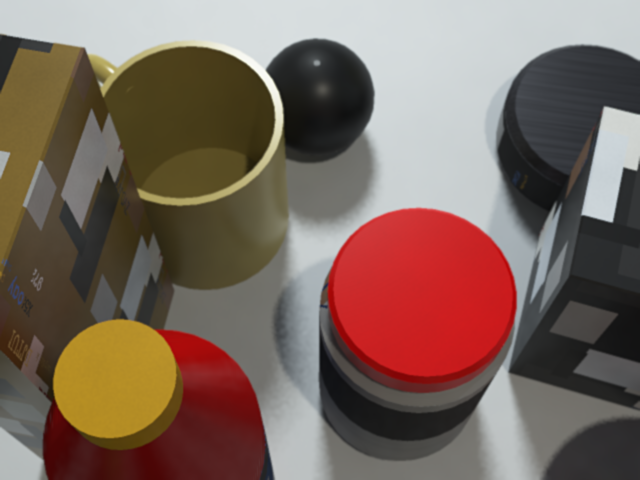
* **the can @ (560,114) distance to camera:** 0.45 m
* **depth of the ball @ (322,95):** 0.43 m
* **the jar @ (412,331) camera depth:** 0.32 m
